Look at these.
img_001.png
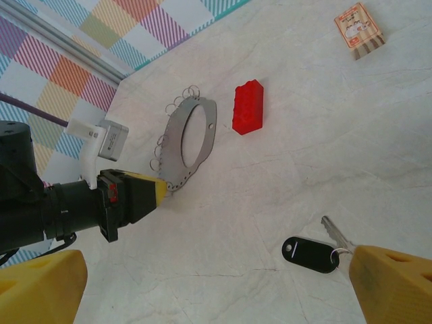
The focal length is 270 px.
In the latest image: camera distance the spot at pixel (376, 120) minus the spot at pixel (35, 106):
-48 centimetres
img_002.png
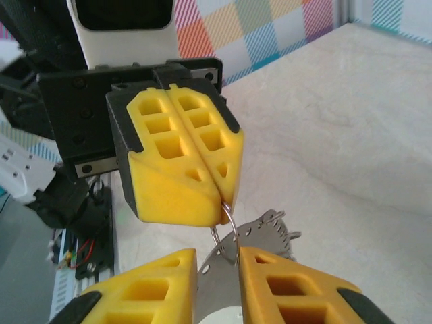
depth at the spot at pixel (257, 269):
7 centimetres
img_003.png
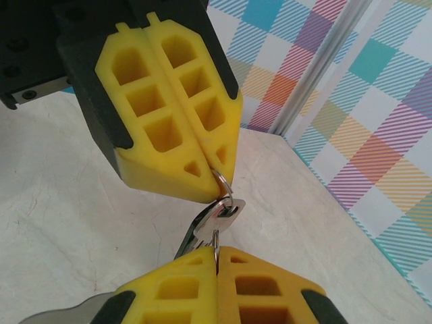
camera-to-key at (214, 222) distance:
10 centimetres
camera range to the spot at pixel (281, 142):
80 centimetres
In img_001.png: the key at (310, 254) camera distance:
22 centimetres
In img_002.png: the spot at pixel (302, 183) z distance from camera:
42 centimetres
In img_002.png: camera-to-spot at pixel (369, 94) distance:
50 centimetres
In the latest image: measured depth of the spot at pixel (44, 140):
41 centimetres
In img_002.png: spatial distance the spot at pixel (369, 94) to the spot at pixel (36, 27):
53 centimetres
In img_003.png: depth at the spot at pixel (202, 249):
9 centimetres
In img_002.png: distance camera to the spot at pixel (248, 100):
62 centimetres
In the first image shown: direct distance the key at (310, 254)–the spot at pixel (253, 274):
6 centimetres
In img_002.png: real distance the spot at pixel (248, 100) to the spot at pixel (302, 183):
27 centimetres
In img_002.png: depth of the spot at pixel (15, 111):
22 centimetres
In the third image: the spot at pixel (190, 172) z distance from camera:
9 centimetres
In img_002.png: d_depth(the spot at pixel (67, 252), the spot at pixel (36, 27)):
34 centimetres
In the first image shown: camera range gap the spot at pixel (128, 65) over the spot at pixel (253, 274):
55 centimetres
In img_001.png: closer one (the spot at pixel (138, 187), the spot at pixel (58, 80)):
the spot at pixel (138, 187)
